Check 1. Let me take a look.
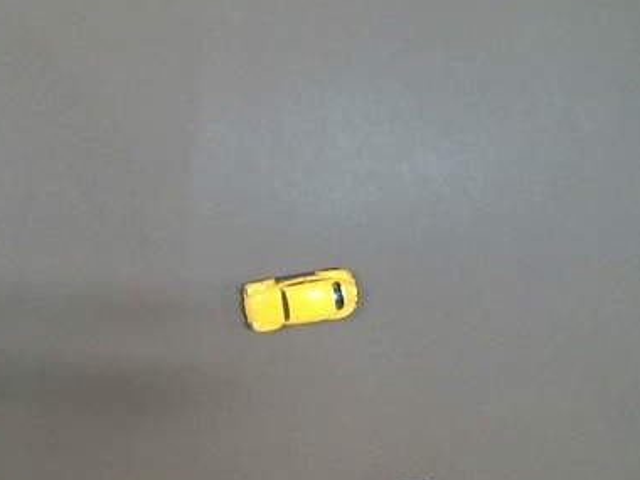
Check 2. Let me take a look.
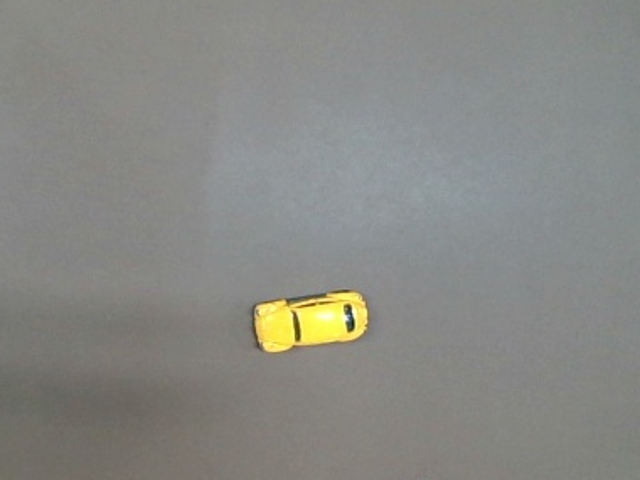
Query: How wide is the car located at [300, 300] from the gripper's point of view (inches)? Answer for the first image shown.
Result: 1.7 inches
